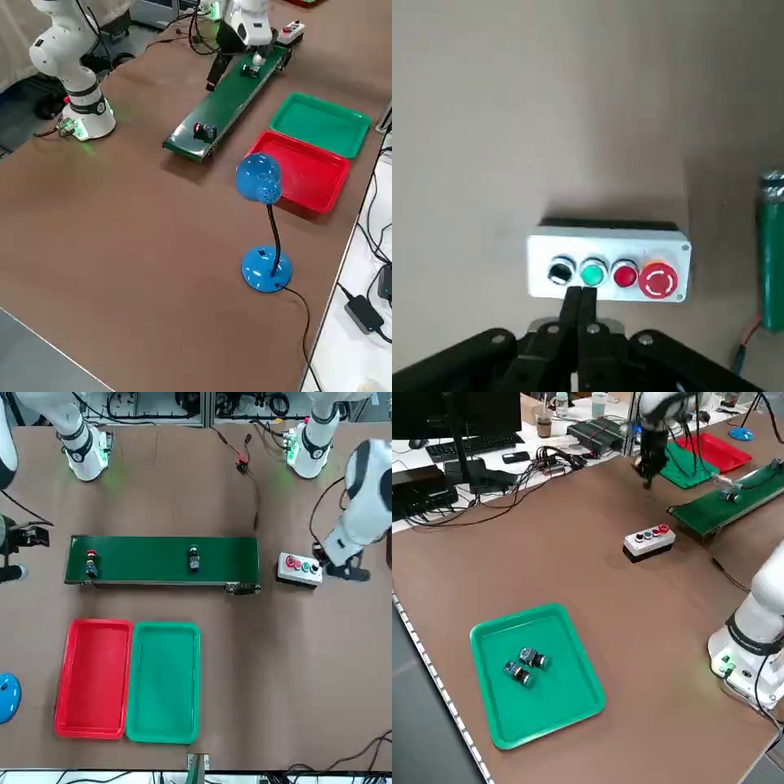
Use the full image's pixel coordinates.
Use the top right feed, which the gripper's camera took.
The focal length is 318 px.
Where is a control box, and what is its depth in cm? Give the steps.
Position in the image: (542, 282)
Endpoints: (527, 255), (690, 263)
Size in the image = sqrt((690 - 527)^2 + (263 - 255)^2) = 163 px
Actual size: about 17.2 cm
Depth = focal length * actual size / size in the image = 318 * 17.2 / 163 = 33.6 cm
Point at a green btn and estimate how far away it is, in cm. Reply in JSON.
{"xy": [592, 275], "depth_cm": 32.6}
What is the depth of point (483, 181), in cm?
38.1
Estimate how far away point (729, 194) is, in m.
0.383
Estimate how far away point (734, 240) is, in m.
0.397
